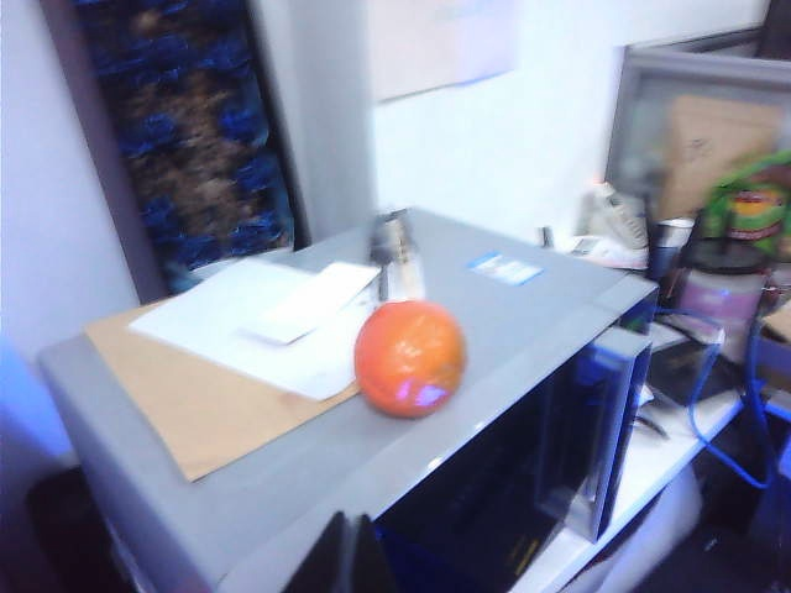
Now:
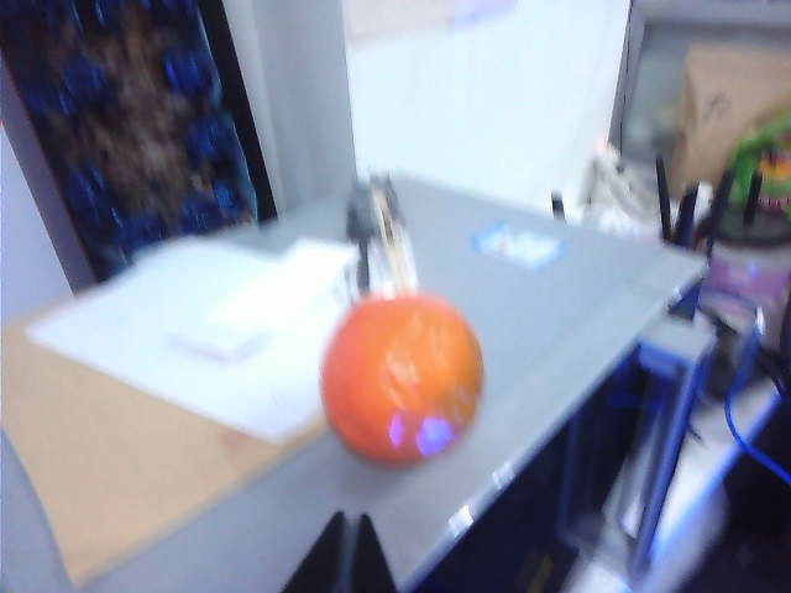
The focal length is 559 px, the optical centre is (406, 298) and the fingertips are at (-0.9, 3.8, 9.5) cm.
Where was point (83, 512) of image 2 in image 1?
[189, 440]
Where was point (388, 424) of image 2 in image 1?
[400, 387]
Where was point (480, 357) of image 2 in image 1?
[465, 346]
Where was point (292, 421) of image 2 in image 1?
[331, 391]
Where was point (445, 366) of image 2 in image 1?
[440, 350]
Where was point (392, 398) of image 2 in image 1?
[403, 369]
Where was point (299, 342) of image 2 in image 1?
[334, 337]
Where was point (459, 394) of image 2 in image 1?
[448, 369]
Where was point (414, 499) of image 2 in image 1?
[415, 437]
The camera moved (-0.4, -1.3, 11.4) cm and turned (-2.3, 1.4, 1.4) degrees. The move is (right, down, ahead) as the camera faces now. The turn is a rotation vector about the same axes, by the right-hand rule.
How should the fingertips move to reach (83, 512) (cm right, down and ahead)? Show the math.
Match in image 1: (189, 440)
Lens distortion: small
Without the rotation = (189, 440) rotated by (2.3, -1.4, -1.4) degrees = (179, 423)
Disparity in x = 179 - 83 = 96 px
Pixels from centre = 179 - 406 = -227 px
Depth = (focal length · move right - pixels from centre · move ahead) / disparity = (559 · (-0.4) - (-227) · 11.4) / 96 = (-223.6 - (-2587.8)) / 96 = 2364.2 / 96 = 24.6 cm
Right of the camera = (x - centre x) · depth / focal length = (83 - 406) · 24.6 / 559 = -14.2 cm
Down from the camera = (y - centre y) · depth / focal length = (512 - 298) · 24.6 / 559 = 9.4 cm
Offset = (right, down, depth) - fingertips = (-14.2, 9.4, 24.6) - (-0.9, 3.8, 9.5) = (-13.3, 5.6, 15.1) cm
Would the fingertips close on that exact spot? no
